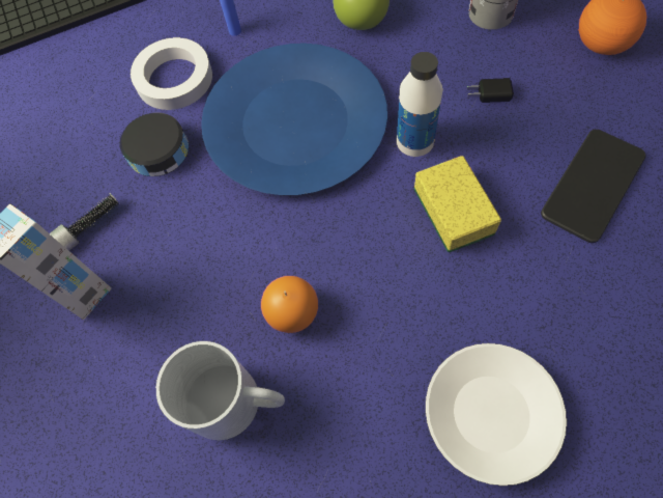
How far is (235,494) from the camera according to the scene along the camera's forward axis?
0.60 meters

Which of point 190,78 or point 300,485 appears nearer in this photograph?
point 300,485

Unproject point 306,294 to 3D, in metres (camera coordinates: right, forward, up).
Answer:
(-0.028, 0.634, -0.050)

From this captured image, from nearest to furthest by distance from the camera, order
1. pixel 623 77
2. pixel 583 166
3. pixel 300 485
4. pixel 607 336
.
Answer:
pixel 300 485, pixel 607 336, pixel 583 166, pixel 623 77

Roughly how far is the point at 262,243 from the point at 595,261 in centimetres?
40.3

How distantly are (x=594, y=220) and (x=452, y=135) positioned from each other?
21.0 cm

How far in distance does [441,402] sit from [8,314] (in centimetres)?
52.8

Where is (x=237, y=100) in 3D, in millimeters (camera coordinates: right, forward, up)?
(-132, 810, 209)

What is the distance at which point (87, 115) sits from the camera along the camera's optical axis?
0.83 meters

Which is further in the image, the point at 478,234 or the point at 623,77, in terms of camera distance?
the point at 623,77

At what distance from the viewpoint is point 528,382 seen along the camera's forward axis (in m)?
0.62

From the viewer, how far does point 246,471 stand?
0.61 metres

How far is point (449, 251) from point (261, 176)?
25.8cm

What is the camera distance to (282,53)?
0.83 metres

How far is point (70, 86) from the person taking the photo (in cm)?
85.3

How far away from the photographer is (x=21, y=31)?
88.3 cm

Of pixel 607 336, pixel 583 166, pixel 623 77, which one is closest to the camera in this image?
pixel 607 336

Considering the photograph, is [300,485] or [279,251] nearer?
[300,485]

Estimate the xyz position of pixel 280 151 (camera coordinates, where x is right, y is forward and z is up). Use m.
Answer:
(-0.069, 0.775, 0.130)

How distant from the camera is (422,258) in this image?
2.299 feet

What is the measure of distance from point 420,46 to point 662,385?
0.55 m

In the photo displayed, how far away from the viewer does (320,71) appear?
82.3 cm

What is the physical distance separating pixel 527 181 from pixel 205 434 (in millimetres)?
492
